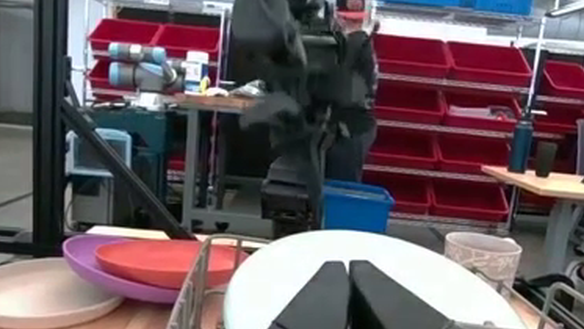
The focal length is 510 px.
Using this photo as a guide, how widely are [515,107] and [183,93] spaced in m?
2.272

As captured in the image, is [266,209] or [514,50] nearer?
[266,209]

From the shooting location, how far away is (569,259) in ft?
8.722

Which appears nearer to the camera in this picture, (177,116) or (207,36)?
(177,116)

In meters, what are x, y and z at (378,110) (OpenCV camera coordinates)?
(0.595, -0.368, 3.508)

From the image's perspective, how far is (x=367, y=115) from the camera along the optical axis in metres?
0.591

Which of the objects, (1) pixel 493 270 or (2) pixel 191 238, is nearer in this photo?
(1) pixel 493 270

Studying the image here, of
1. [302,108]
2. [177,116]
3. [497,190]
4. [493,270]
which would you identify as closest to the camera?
[302,108]

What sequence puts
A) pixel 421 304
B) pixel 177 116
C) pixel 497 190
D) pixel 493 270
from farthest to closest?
1. pixel 497 190
2. pixel 177 116
3. pixel 493 270
4. pixel 421 304

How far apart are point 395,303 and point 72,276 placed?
26.91 inches

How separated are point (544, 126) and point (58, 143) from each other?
144.07 inches

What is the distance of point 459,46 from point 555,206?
1472 millimetres

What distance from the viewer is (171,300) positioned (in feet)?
1.886

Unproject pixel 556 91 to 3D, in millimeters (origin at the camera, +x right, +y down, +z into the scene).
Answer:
(1930, -527, 3672)

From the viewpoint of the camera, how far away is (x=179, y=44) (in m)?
3.493

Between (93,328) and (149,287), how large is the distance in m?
0.075

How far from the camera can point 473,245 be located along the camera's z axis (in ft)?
2.385

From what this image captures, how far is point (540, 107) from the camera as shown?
3701mm

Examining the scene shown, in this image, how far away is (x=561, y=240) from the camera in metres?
2.479

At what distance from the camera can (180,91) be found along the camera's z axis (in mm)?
2811

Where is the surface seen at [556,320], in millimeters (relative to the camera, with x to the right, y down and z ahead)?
(364, 214, 675)

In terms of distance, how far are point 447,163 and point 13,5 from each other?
13.805 ft

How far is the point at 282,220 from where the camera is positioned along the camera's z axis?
751 millimetres
